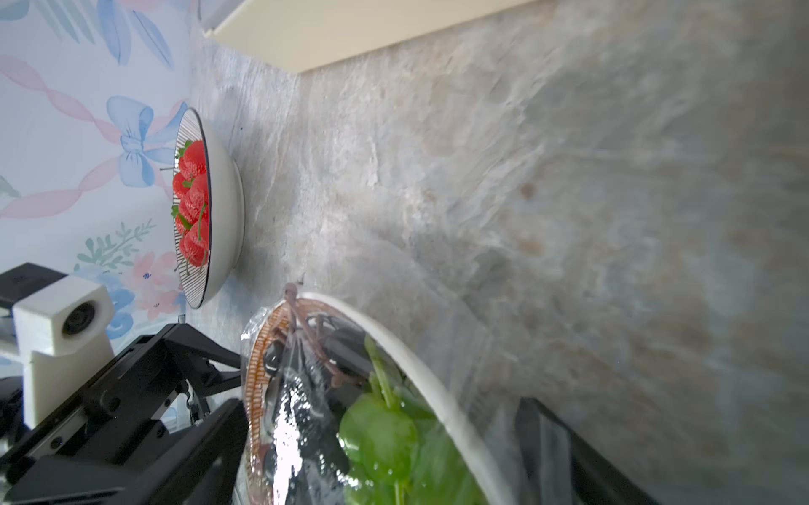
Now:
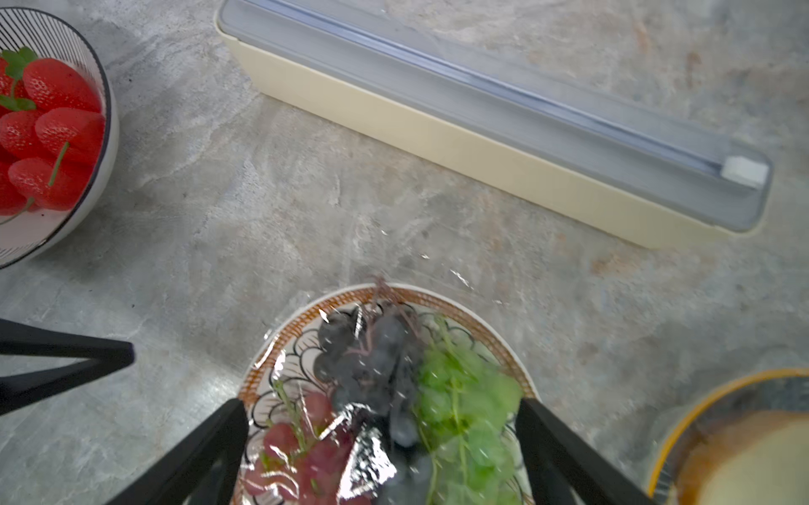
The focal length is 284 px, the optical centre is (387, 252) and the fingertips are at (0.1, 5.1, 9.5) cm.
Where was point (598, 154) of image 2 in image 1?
out of view
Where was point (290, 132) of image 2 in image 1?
[322, 105]
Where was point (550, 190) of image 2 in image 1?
out of view
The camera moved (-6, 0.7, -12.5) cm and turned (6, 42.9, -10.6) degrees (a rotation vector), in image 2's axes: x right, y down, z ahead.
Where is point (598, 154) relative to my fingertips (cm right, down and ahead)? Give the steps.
Match in image 1: out of view, so can't triangulate
Estimated depth ≈ 16.9 cm
Right of the camera ≈ 12.7 cm
Down from the camera ≈ -5.5 cm
Offset = (right, down, depth) - fingertips = (12.7, -5.5, 16.9) - (0.1, 5.1, 9.5) = (12.6, -10.6, 7.4) cm
Would the fingertips close on that exact spot? no
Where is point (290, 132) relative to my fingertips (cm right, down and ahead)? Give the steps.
Match in image 1: (322, 105)
Lens distortion: small
With the camera's turn undone = (322, 105) rotated by (-6, -42.9, 10.6) degrees = (50, 26)
Shift in x = 50 - 290 = -240 px
Pixels from centre = 50 - 387 = -337 px
Depth = (focal length · move right - pixels from centre · move ahead) / shift = (284 · (-6) - (-337) · (-12.5)) / (-240) = (-1704 - 4212.5) / (-240) = -5916.5 / (-240) = 24.7 cm
Right of the camera ≈ -8.4 cm
Down from the camera ≈ -9.7 cm
Offset = (right, down, depth) - fingertips = (-8.4, -9.7, 24.7) - (0.1, 5.1, 9.5) = (-8.5, -14.8, 15.2) cm
Would the fingertips close on that exact spot? no
